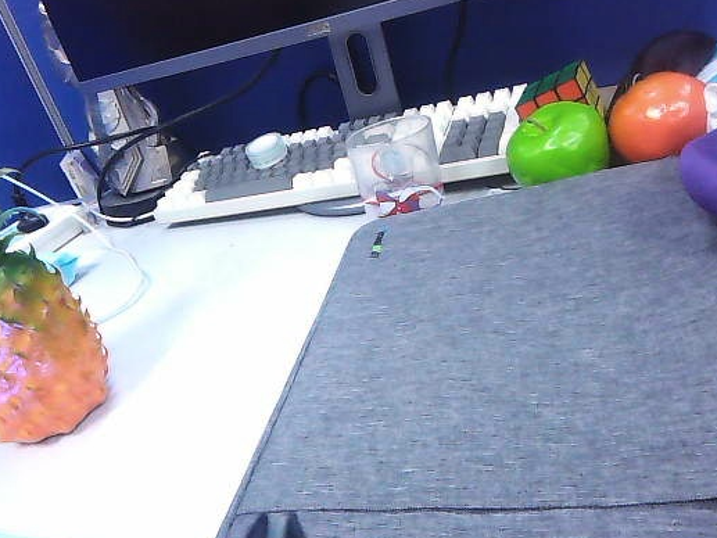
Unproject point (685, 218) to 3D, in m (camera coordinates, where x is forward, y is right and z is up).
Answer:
(0.411, 0.207, 0.032)

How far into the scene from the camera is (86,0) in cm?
67.9

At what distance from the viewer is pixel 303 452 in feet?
1.080

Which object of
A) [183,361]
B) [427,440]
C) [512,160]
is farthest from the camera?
[512,160]

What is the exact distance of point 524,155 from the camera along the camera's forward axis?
20.77 inches

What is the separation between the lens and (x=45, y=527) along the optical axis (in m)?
0.360

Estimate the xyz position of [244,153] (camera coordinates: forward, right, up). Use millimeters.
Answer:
(797, -144, 147)

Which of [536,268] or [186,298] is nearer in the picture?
[536,268]

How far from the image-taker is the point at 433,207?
535 millimetres

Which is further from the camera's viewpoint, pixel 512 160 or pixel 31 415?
pixel 512 160

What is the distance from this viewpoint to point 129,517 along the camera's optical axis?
0.348 m

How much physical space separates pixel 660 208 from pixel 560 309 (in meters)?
0.118

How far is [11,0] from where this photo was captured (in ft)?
3.021

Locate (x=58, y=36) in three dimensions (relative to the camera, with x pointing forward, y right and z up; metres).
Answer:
(0.714, -0.341, 0.264)

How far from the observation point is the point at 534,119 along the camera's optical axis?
1.770 feet

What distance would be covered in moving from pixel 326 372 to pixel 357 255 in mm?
145

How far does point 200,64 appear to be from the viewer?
679mm

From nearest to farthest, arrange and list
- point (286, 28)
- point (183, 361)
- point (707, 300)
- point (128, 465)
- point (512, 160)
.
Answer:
1. point (707, 300)
2. point (128, 465)
3. point (183, 361)
4. point (512, 160)
5. point (286, 28)

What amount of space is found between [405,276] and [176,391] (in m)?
0.185

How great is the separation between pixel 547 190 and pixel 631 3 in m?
0.275

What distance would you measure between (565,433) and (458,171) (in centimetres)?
35.3

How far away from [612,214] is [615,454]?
0.218 metres

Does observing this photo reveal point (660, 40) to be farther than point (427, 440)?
Yes
